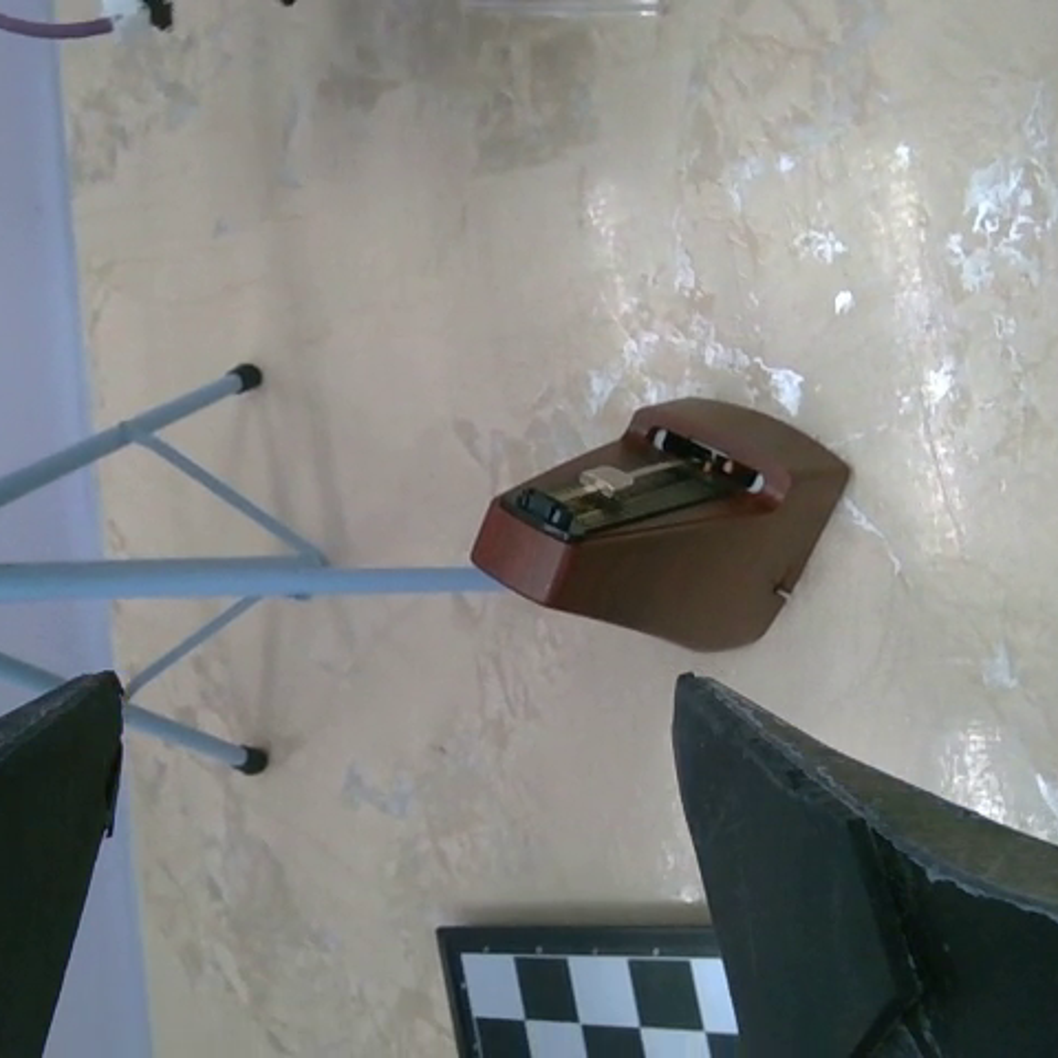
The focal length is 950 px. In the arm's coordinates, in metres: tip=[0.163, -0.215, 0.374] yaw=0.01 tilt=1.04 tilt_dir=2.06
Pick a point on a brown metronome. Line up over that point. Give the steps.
Brown metronome: at (653, 538)
Spot straight below the gripper: (895, 612)
Gap right in the picture ≈ -0.052 m
Gap up in the picture ≈ 0.031 m
Picture right, in the arm's axes = (cos(yaw), sin(yaw)) = (cos(0.01), sin(0.01)) = (1.000, 0.010)
Picture up, in the arm's axes = (-sin(yaw), cos(yaw)) = (-0.010, 1.000)
Move = gap right × picture right + gap up × picture up = -0.052 × (1.000, 0.010) + 0.031 × (-0.010, 1.000) = (-0.052, 0.030) m
New position = tip + move = (0.163, -0.215) + (-0.052, 0.030) = (0.111, -0.185) m
Distance to move = √((-0.052)² + 0.030²) = 0.060 m
Lined up before the move (within 0.02 m)? 0.060 ≥ 0.02, so no
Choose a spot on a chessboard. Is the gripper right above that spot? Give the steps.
Chessboard: at (563, 990)
Spot straight below the gripper: (895, 612)
Gap right in the picture ≈ -0.165 m
Gap up in the picture ≈ -0.211 m
Picture right, in the arm's axes = (cos(yaw), sin(yaw)) = (cos(0.01), sin(0.01)) = (1.000, 0.010)
Picture up, in the arm's axes = (-sin(yaw), cos(yaw)) = (-0.010, 1.000)
Move = gap right × picture right + gap up × picture up = -0.165 × (1.000, 0.010) + (-0.211) × (-0.010, 1.000) = (-0.163, -0.213) m
New position = tip + move = (0.163, -0.215) + (-0.163, -0.213) = (0.000, -0.428) m
Distance to move = √((-0.163)² + (-0.213)²) = 0.268 m
Lined up (within 0.02 m)? 0.268 ≥ 0.02, so no
